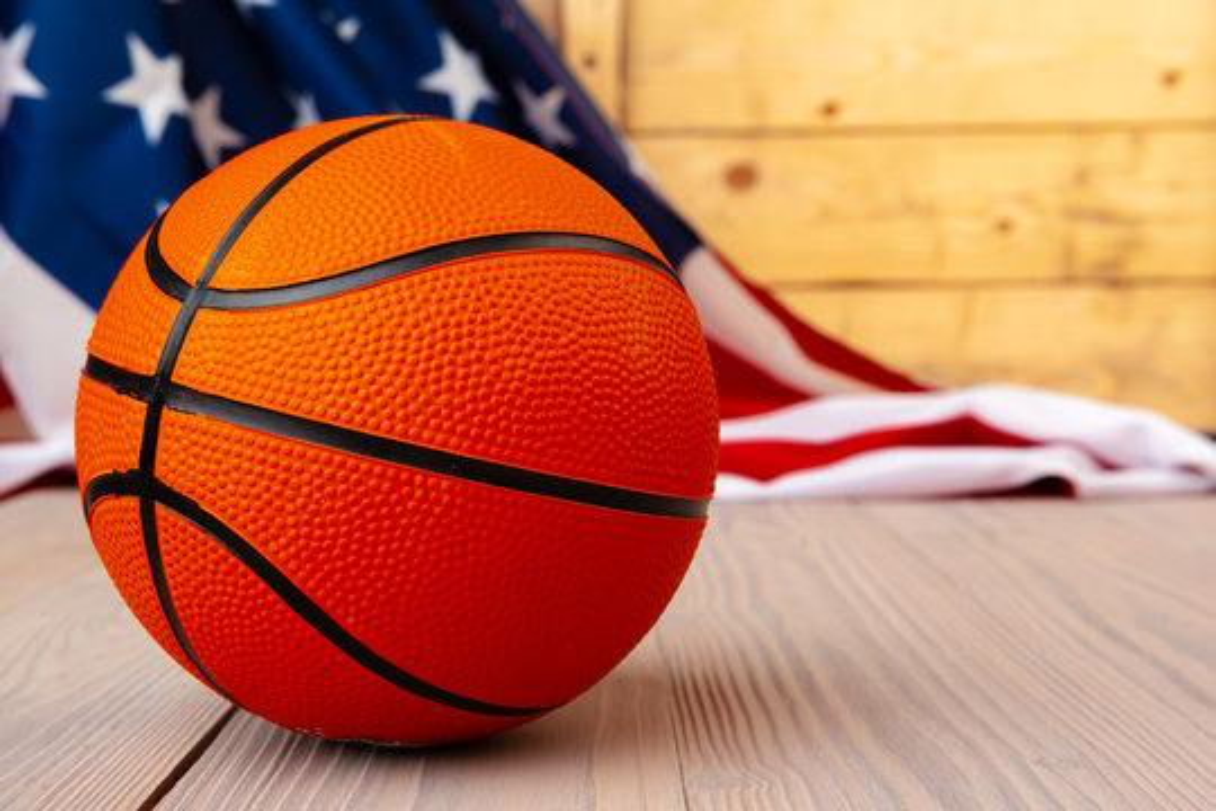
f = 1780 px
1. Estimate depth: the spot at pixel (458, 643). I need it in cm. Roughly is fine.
Roughly 66 centimeters.
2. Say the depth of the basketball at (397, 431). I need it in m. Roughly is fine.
The camera is 0.65 meters from the basketball at (397, 431).
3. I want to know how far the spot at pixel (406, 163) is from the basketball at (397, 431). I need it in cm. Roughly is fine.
It comes to 11 centimeters.
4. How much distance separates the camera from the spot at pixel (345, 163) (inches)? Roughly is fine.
Approximately 27 inches.
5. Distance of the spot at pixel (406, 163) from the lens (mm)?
Looks like 688 millimeters.
